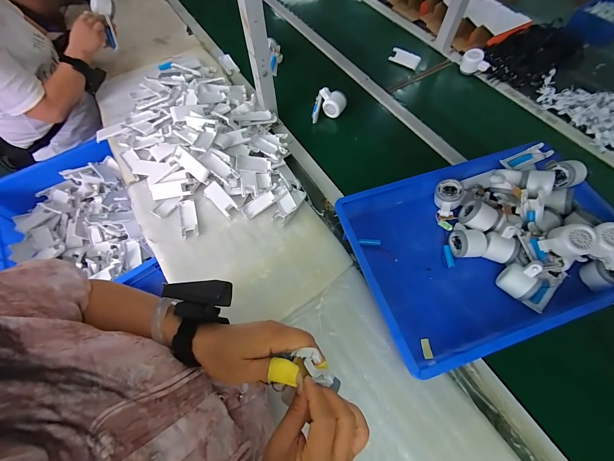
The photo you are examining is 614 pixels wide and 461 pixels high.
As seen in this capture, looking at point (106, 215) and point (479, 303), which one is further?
point (106, 215)

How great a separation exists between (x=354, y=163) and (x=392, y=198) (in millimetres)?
424

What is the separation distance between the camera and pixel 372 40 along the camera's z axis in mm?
1150

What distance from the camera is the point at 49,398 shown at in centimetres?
18.5

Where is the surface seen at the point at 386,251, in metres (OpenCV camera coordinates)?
(0.175, 0.045, 0.596)

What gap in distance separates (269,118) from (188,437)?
703 millimetres

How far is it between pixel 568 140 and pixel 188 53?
4.032 feet

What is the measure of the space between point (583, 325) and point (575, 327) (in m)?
0.016

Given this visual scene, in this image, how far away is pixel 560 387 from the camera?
545 millimetres

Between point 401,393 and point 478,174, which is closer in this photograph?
point 401,393

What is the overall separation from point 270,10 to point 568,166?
3.551 ft

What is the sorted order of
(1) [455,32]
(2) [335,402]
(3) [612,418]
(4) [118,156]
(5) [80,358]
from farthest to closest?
(1) [455,32], (4) [118,156], (3) [612,418], (2) [335,402], (5) [80,358]

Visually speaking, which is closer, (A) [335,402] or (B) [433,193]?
(A) [335,402]

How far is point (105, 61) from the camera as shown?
3.097 ft

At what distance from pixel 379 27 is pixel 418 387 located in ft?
4.336

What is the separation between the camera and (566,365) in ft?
1.857

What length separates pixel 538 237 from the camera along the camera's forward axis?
0.539 m

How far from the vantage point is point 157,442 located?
0.714 ft

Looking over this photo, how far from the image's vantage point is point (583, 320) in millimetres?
597

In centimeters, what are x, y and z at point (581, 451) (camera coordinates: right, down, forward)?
(46.8, 37.8, 46.2)

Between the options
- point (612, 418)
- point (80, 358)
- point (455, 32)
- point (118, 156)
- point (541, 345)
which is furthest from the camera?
point (455, 32)

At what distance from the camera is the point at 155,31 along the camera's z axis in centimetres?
101.1

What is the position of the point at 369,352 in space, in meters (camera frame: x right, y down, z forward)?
(0.118, 0.231, 0.511)
